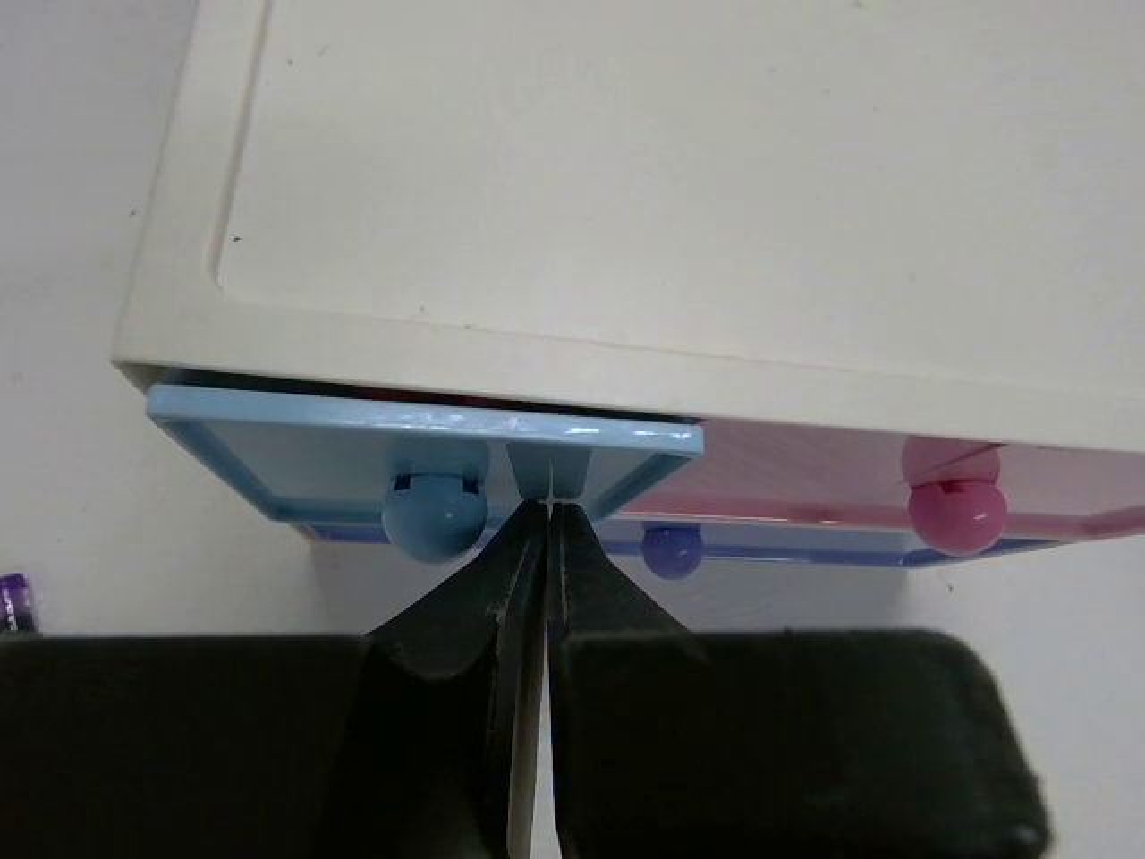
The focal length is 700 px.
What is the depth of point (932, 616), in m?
0.27
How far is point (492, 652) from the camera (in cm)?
7.2
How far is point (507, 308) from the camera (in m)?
0.10
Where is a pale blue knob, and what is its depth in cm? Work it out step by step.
Pixel: (435, 518)
Endpoints: (383, 519), (485, 519)
Span in the image = 485 − 383 = 102 px
Physical span ≈ 1.8 cm
Depth = focal length × physical span ÷ span in the image = 700 × 1.8 ÷ 102 = 12.4 cm
